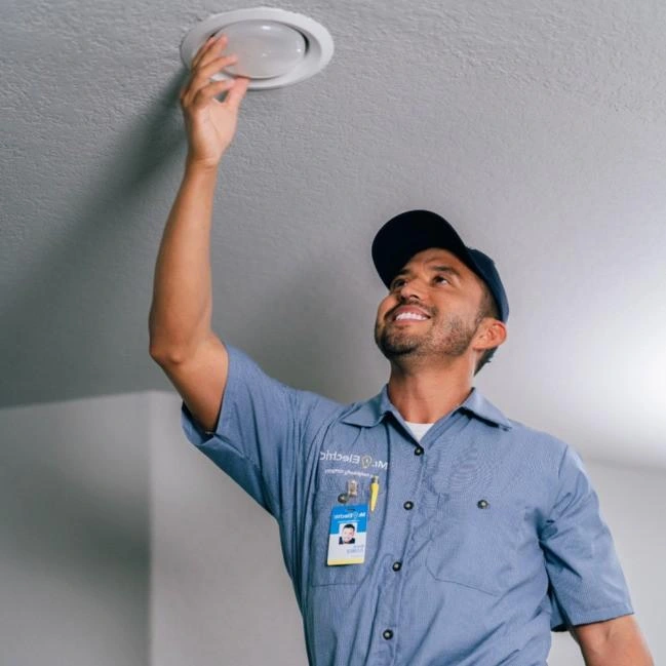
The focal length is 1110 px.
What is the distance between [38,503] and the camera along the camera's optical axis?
3695 mm

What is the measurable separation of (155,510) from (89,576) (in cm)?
30

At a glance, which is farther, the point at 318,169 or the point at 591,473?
the point at 591,473

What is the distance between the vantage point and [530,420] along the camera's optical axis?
13.9 feet

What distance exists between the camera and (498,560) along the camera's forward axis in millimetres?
2000

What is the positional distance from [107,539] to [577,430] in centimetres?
193

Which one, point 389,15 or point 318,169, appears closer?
point 389,15

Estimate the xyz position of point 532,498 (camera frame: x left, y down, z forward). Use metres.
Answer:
(-0.37, 0.31, 2.08)

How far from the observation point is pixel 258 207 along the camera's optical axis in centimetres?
241

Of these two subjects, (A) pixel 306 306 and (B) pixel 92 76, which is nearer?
(B) pixel 92 76

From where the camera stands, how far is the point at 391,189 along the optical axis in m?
2.33

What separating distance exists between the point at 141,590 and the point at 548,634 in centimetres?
180

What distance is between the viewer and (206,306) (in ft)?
6.48

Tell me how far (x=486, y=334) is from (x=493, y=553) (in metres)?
0.57

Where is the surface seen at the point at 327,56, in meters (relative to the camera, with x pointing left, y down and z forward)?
(0.01, -0.45, 1.82)

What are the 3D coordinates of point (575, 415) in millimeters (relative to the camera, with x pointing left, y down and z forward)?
(-909, 308, 4148)

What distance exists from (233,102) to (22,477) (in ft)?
7.34

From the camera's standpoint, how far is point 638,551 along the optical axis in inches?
206

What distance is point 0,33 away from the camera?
1729mm

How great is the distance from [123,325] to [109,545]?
0.87 meters

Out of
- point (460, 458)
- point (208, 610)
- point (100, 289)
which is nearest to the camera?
point (460, 458)

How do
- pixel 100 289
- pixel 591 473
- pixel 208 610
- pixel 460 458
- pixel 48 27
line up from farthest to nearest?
pixel 591 473
pixel 208 610
pixel 100 289
pixel 460 458
pixel 48 27

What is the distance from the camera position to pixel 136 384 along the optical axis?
3.60m
